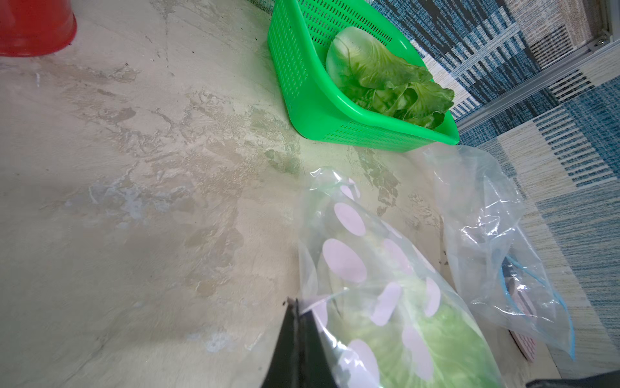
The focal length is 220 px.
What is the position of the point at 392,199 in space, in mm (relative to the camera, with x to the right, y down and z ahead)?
(159, 18, 373)

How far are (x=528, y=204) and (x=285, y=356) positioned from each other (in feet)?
2.743

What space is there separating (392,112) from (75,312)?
0.390 meters

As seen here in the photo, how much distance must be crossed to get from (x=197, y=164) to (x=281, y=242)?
0.107 meters

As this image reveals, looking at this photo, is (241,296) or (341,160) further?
(341,160)

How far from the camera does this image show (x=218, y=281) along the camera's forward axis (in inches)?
6.92

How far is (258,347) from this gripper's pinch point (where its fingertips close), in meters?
0.109

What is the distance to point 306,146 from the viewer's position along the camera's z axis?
29.7 cm

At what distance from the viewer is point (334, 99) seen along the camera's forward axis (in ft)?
0.687

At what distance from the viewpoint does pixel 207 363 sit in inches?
5.99

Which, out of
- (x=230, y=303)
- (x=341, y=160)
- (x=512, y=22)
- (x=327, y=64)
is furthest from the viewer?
(x=512, y=22)

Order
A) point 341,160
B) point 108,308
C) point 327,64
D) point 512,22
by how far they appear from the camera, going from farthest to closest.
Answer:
point 512,22 → point 327,64 → point 341,160 → point 108,308

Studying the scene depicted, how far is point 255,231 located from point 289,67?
193 millimetres

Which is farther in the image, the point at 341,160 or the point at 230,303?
the point at 341,160

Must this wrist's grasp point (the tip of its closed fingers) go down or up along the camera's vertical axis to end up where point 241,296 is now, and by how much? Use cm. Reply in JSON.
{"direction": "down", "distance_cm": 3.4}

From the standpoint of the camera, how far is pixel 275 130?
0.276 m

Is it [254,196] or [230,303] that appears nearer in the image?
[230,303]

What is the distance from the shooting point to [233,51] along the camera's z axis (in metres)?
0.290

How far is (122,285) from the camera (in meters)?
0.143

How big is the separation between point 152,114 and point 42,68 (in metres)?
0.073

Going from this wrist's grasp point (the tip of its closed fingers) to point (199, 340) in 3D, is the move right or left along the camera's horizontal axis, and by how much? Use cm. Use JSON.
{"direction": "left", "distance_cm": 7.2}

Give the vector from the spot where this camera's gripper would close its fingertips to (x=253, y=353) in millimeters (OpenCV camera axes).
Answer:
(-37, 71, 75)

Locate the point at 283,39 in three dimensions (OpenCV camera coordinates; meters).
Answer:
(-0.021, -0.177, 0.277)

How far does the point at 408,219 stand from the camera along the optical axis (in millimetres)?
377

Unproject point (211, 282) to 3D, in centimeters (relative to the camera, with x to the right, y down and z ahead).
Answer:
(-7.0, 7.0, 17.3)

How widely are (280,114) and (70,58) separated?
198 millimetres

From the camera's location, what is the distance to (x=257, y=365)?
169 mm
